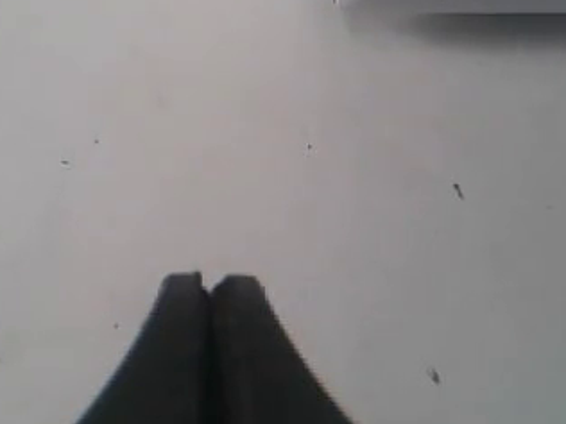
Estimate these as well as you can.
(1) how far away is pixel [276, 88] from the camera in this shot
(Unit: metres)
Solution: around 0.359 metres
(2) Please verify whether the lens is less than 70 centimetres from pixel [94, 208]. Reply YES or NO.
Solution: YES
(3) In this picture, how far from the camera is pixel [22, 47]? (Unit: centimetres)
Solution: around 36.6 centimetres
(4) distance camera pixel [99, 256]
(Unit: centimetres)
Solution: around 29.6 centimetres
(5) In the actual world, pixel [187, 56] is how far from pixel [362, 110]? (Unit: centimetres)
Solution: around 7.8 centimetres
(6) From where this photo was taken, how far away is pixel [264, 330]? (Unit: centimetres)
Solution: around 10.2 centimetres
